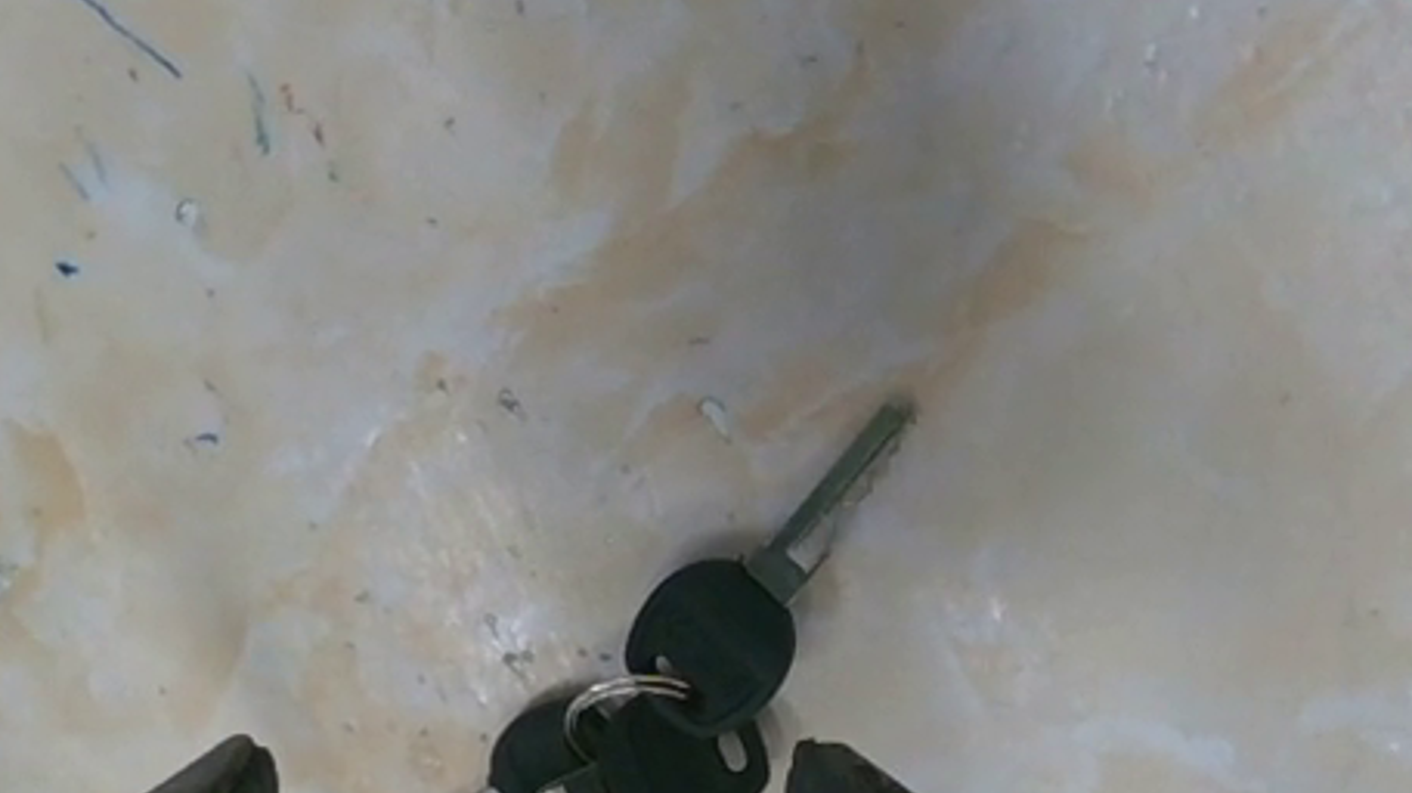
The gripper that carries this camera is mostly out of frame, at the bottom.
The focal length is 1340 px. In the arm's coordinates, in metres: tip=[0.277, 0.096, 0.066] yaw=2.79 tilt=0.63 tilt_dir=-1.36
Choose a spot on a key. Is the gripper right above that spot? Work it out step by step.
Key: at (713, 636)
Where the gripper would land: (661, 625)
Offset right in the image ≈ 0.008 m
Offset up in the image ≈ 0.000 m
Image right, in the arm's axes = (cos(yaw), sin(yaw)) = (cos(2.79), sin(2.79)) = (-0.939, 0.344)
Image up, in the arm's axes = (-sin(yaw), cos(yaw)) = (-0.344, -0.939)
Move = offset right * image right + offset up * image up = 0.008 * (-0.939, 0.344) + 0.000 * (-0.344, -0.939) = (-0.008, 0.003) m
Goal = tip + move = (0.277, 0.096) + (-0.008, 0.003) = (0.269, 0.099) m
Distance to move = sqrt((-0.008)^2 + 0.003^2) = 0.009 m
Lined up (within 0.02 m)? 0.009 < 0.02, so yes
